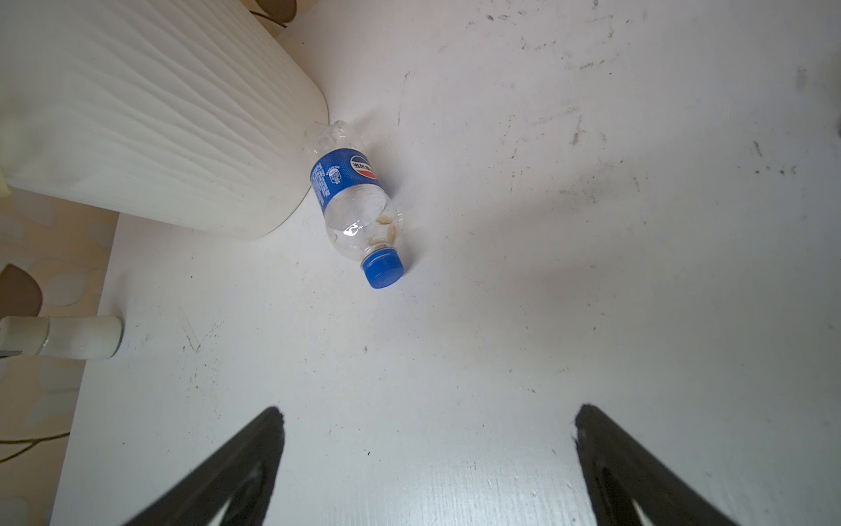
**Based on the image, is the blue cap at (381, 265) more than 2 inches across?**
No.

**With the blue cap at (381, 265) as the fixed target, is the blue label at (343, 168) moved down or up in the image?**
Down.

